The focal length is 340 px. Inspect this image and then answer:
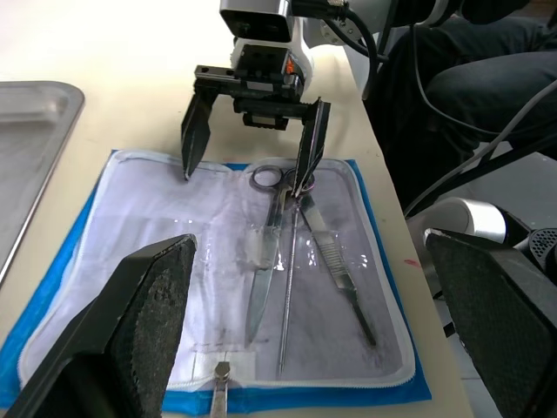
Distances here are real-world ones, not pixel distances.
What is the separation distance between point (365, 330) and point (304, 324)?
30 millimetres

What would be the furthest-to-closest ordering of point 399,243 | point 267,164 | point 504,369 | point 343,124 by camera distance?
1. point 343,124
2. point 267,164
3. point 399,243
4. point 504,369

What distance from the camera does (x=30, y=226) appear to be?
0.22 meters

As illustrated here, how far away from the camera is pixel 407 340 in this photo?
16.5 cm

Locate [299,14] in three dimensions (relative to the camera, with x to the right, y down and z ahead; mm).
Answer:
(12, -115, 205)

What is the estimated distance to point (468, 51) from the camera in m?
0.85

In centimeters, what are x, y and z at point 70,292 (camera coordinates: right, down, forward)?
(-10.6, 4.4, 17.5)

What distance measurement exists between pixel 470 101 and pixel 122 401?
874mm

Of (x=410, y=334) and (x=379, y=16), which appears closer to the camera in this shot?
(x=410, y=334)

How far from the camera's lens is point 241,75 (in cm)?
23.4

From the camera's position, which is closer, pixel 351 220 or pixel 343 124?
pixel 351 220

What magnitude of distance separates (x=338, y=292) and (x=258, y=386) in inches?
2.46

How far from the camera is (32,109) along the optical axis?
296mm

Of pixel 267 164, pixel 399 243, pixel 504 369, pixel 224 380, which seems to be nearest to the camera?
pixel 504 369

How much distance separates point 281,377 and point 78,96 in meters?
0.30

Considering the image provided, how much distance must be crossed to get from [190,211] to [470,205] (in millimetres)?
308

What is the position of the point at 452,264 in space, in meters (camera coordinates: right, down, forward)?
(0.044, 0.015, 0.088)

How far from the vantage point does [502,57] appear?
2.562ft

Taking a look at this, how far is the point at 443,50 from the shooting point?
2.836ft

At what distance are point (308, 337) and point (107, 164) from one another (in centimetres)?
18.5

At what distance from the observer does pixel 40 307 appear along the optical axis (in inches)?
6.74

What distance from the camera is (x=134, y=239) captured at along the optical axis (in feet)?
0.65

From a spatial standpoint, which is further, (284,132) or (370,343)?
(284,132)
